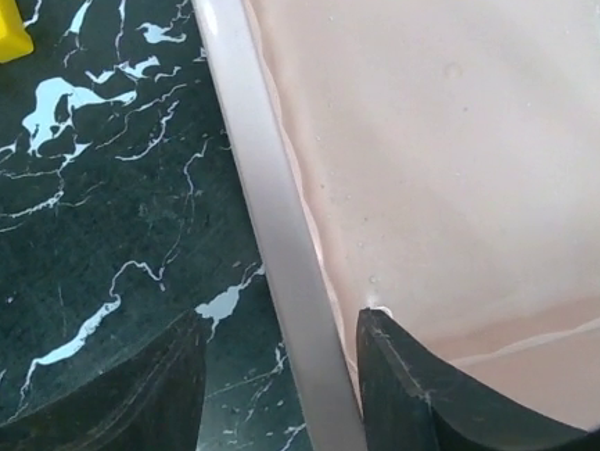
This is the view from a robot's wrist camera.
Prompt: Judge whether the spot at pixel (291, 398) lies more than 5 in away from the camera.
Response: Yes.

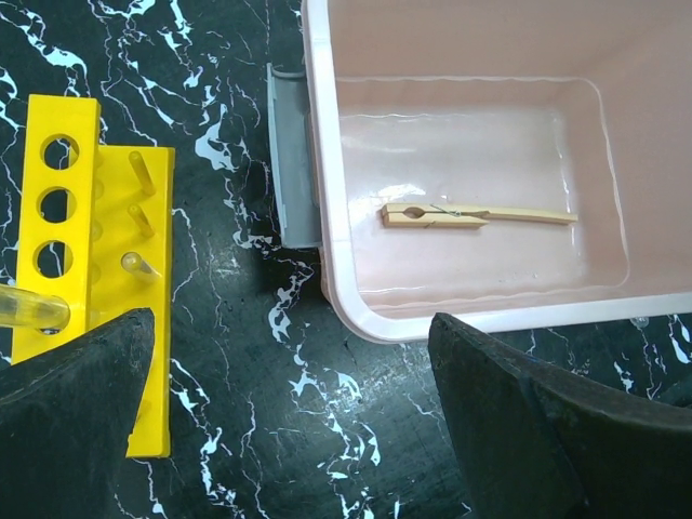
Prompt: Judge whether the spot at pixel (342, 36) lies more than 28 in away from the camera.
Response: No.

